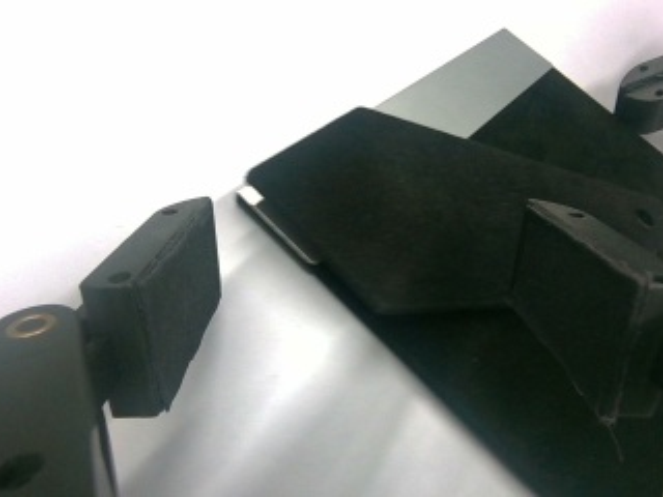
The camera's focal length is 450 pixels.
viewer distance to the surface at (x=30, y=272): 10.1 cm.
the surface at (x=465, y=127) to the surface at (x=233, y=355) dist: 12.2 cm.
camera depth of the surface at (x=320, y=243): 11.7 cm.
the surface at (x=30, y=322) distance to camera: 6.3 cm.
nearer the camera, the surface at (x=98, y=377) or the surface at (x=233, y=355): The surface at (x=98, y=377).
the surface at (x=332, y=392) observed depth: 10.6 cm.
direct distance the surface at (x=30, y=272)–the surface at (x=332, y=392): 7.4 cm.
